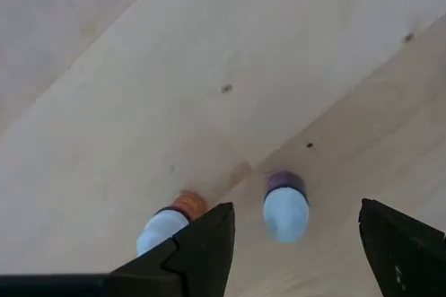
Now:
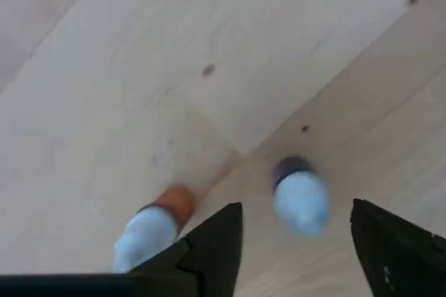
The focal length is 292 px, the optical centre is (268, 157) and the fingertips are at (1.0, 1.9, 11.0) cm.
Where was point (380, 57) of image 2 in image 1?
[376, 87]
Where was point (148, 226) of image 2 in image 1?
[165, 227]
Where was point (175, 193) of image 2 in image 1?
[188, 198]
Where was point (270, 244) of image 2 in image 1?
[273, 250]
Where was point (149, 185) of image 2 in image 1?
[164, 191]
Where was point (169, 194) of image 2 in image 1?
[183, 199]
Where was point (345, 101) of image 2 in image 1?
[345, 124]
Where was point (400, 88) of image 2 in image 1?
[393, 116]
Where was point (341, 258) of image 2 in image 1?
[338, 267]
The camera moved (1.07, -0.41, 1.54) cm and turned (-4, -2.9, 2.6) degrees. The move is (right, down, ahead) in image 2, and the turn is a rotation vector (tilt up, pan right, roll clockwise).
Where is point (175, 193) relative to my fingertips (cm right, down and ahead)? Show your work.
Same point in image 1: (188, 198)
Lens distortion: small
With the camera's turn undone = (188, 198) rotated by (4, 2.9, -2.6) degrees = (206, 180)
Shift in x = 206 - 175 = 31 px
Pixels from centre = 206 - 268 = -62 px
Depth = (focal length · move right - pixels from centre · move ahead) / shift = (292 · 1.07 - (-62) · 1.54) / 31 = (312.44 - (-95.48)) / 31 = 407.92 / 31 = 13.2 cm
Right of the camera = (x - centre x) · depth / focal length = (175 - 268) · 13.2 / 292 = -4.2 cm
Down from the camera = (y - centre y) · depth / focal length = (193 - 157) · 13.2 / 292 = 1.6 cm
From the fingertips = (right, down, depth) - fingertips = (-4.2, 1.6, 13.2) - (1.0, 1.9, 11.0) = (-5.2, -0.3, 2.2) cm
Is that point where the fingertips would close? no
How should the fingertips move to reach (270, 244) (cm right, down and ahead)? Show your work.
Same point in image 1: (273, 250)
Lens distortion: small
With the camera's turn undone = (273, 250) rotated by (4, 2.9, -2.6) degrees = (291, 228)
Shift in x = 291 - 270 = 21 px
Pixels from centre = 291 - 268 = 23 px
Depth = (focal length · move right - pixels from centre · move ahead) / shift = (292 · 1.07 - 23 · 1.54) / 21 = (312.44 - 35.42) / 21 = 277.02 / 21 = 13.2 cm
Right of the camera = (x - centre x) · depth / focal length = (270 - 268) · 13.2 / 292 = 0.1 cm
Down from the camera = (y - centre y) · depth / focal length = (244 - 157) · 13.2 / 292 = 3.9 cm
From the fingertips = (right, down, depth) - fingertips = (0.1, 3.9, 13.2) - (1.0, 1.9, 11.0) = (-0.9, 2.0, 2.2) cm
Is that point where the fingertips would close? no
